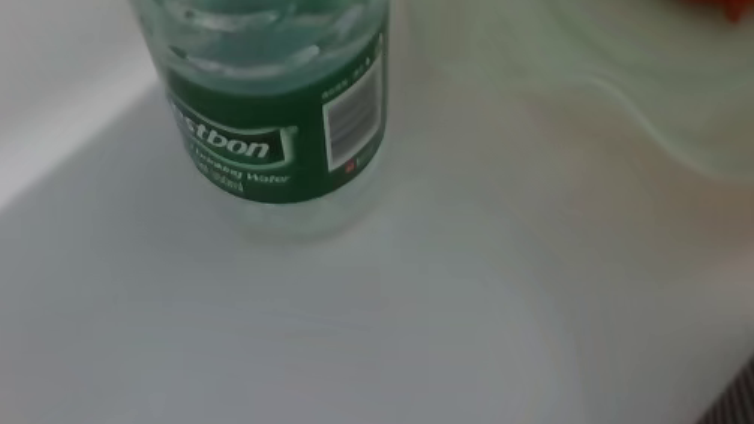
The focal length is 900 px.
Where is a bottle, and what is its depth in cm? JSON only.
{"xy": [260, 9], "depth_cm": 18.3}
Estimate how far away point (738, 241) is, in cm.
26.2
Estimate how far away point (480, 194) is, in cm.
27.6
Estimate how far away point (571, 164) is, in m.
0.277
